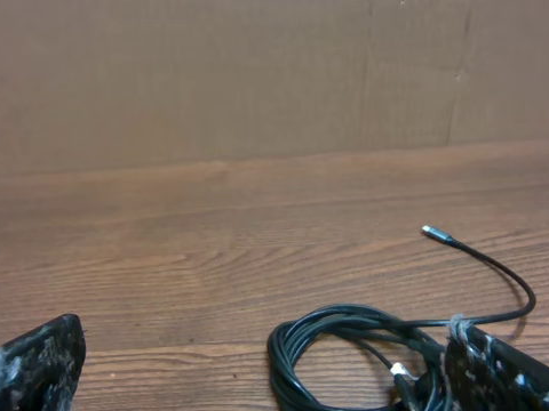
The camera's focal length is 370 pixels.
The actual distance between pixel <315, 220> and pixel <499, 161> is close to 314 mm.
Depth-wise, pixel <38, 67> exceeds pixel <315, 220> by 86 mm.
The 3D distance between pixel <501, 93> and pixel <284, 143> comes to 351 mm.
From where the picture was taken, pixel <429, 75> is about 566 mm away.
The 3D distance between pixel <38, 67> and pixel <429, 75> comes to 578 mm.
